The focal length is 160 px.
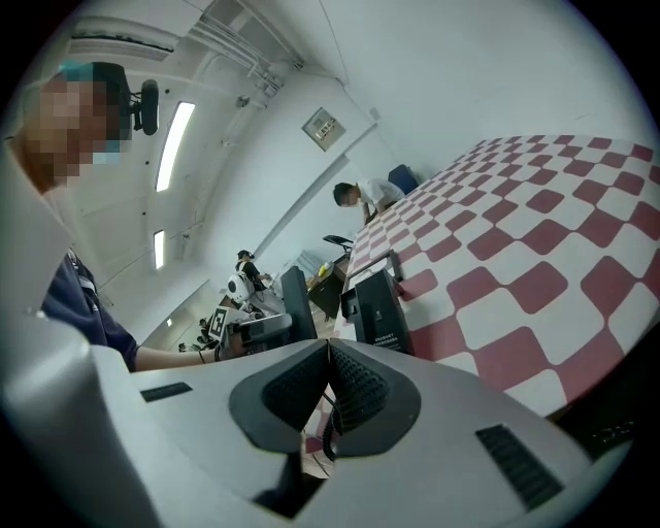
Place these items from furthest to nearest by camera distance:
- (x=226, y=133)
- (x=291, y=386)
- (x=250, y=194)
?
(x=250, y=194), (x=226, y=133), (x=291, y=386)

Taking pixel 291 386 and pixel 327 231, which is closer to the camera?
pixel 291 386

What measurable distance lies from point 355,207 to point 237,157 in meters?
2.359

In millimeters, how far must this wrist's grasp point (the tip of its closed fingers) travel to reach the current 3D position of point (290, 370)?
37

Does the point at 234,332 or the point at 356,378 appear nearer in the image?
the point at 356,378

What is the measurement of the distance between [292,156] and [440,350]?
2.837 meters

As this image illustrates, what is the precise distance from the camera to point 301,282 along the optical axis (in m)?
0.251

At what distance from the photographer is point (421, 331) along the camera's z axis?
0.230m

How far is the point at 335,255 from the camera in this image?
3.053m

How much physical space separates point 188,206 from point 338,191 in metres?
3.288

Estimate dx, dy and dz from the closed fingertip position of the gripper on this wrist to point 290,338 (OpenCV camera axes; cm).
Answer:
(-5.7, 7.3, 13.2)

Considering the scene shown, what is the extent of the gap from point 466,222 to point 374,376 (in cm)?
43.8

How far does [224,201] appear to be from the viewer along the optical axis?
281.6 cm

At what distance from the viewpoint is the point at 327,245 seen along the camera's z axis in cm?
297.1

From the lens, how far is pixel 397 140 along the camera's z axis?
5.306 ft

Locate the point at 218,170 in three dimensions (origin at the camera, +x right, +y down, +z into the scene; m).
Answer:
(-2.164, -1.788, 2.395)

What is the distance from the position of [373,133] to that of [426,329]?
2536 mm

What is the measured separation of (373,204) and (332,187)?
1109 mm

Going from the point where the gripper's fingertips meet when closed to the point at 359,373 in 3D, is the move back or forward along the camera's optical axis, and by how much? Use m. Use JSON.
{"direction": "back", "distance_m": 0.030}

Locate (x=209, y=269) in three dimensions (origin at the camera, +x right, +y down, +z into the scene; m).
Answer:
(-3.647, 0.221, 4.082)

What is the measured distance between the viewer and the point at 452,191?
46.0cm

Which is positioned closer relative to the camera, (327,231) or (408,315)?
(408,315)

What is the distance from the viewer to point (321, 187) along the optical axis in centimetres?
244.0

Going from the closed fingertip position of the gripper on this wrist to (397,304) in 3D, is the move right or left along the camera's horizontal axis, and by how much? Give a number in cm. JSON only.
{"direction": "right", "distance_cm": 11.5}

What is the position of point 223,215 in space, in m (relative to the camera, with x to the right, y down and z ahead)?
(-2.349, -1.052, 2.991)

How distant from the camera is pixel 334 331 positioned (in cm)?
41.0

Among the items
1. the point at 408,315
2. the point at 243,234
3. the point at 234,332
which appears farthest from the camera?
the point at 243,234
